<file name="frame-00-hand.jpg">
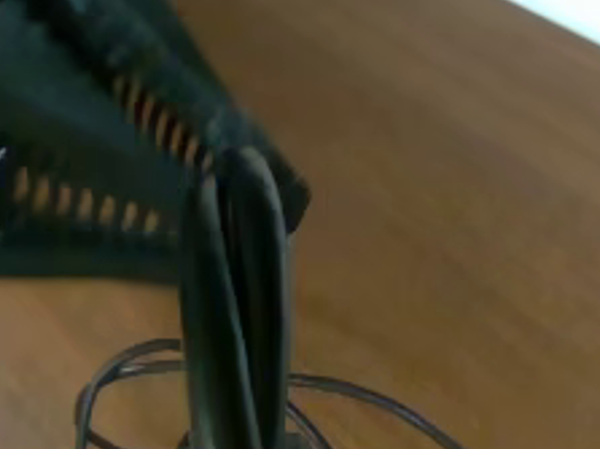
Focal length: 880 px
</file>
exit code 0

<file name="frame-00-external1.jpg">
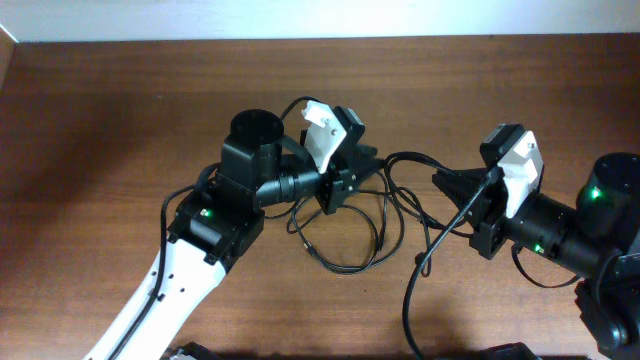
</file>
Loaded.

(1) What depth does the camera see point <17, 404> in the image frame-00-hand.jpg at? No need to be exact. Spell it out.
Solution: fifty-five centimetres
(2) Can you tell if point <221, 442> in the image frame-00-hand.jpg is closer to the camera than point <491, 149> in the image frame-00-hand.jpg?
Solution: yes
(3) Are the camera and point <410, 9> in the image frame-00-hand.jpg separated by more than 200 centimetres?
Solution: no
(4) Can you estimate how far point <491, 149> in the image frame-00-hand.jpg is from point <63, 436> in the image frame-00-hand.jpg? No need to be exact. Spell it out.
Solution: thirty-six centimetres
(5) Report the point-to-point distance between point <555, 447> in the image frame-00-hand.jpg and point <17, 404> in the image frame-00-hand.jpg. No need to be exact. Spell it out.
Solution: thirty-two centimetres
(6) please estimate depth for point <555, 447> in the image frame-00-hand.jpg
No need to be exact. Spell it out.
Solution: fifty-two centimetres
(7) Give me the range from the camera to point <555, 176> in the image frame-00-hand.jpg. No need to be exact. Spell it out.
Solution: sixty-four centimetres
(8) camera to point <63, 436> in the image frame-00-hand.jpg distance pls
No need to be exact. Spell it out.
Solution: fifty-three centimetres
